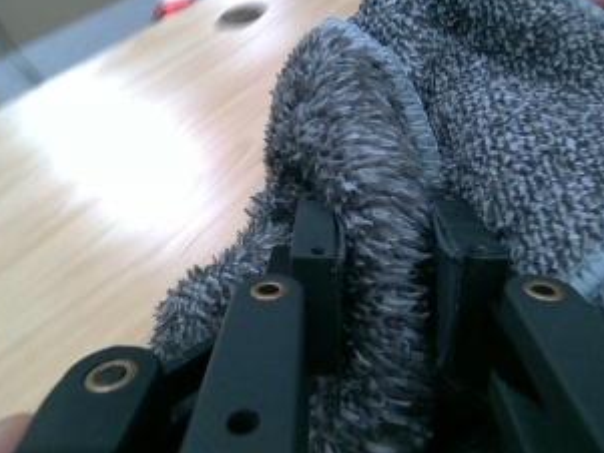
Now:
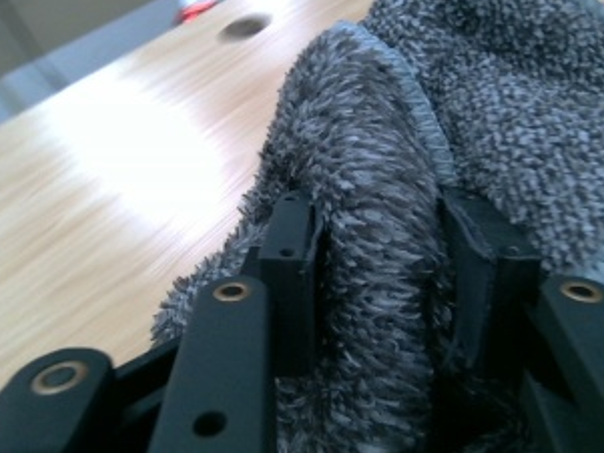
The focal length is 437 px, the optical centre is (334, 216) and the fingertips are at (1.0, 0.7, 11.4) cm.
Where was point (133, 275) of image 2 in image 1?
[134, 267]
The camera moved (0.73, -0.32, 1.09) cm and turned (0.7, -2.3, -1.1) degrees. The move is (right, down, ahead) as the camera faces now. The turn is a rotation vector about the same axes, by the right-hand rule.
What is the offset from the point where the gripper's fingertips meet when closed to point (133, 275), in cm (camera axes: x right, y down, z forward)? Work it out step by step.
Same point in image 1: (134, 267)
Lens distortion: small
Corrected for the turn = (134, 267) rotated by (-0.7, 2.3, 1.1) degrees = (154, 268)
Parallax in x = 154 - 133 = 21 px
Pixels from centre = 154 - 334 = -180 px
Depth = (focal length * move right - pixels from centre * move ahead) / parallax = (437 * 0.73 - (-180) * 1.09) / 21 = (319.01 - (-196.2)) / 21 = 515.21 / 21 = 24.5 cm
Right of the camera = (x - centre x) * depth / focal length = (133 - 334) * 24.5 / 437 = -11.3 cm
Down from the camera = (y - centre y) * depth / focal length = (275 - 216) * 24.5 / 437 = 3.3 cm
From the fingertips = (right, down, depth) - fingertips = (-11.3, 3.3, 24.5) - (1.0, 0.7, 11.4) = (-12.3, 2.6, 13.1) cm
Between the fingers? no
